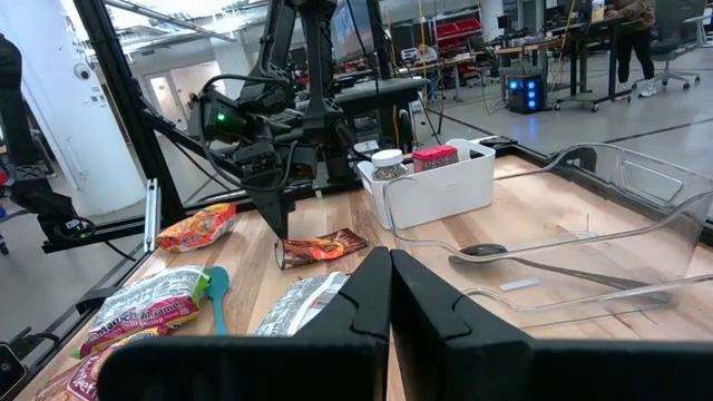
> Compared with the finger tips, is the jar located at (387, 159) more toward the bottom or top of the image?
top
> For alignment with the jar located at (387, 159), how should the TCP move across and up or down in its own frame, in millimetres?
right 32, then down 69
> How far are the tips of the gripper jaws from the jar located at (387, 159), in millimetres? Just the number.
417
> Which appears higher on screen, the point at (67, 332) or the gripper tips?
the gripper tips
